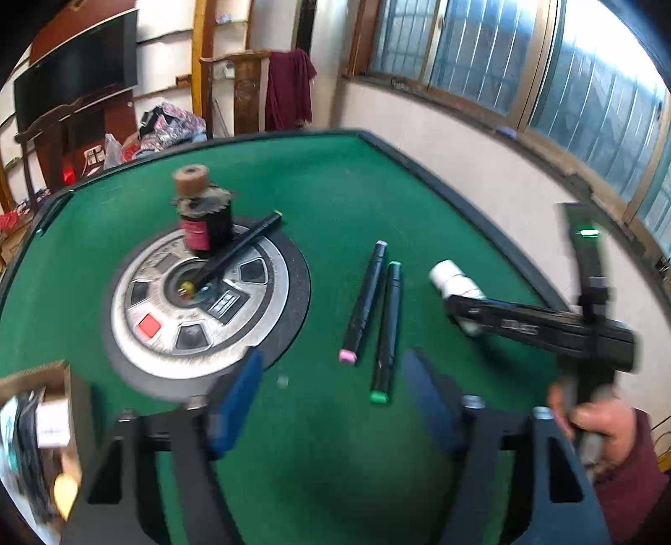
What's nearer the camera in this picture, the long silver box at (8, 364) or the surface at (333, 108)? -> I can't tell, because I don't see any long silver box.
Locate the round silver disc with one point. -> (201, 304)
Roughly how far is the surface at (225, 94) from the cork lid at (191, 183) in the actual scene? A rough figure will do. -> ~1991mm
How far does the camera sit from the black pen at (236, 247)? A rough figure will do. -> ~245mm
